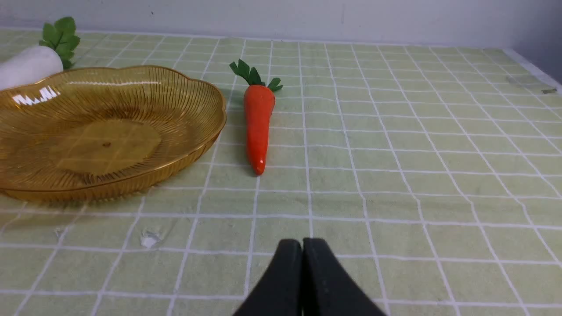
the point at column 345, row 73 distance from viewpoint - 61.4 centimeters
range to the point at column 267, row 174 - 39.0 centimeters
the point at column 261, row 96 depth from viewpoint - 46.1 centimeters
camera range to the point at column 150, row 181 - 33.3 centimeters
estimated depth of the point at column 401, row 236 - 32.5 centimeters
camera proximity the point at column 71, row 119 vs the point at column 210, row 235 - The point at column 210, row 235
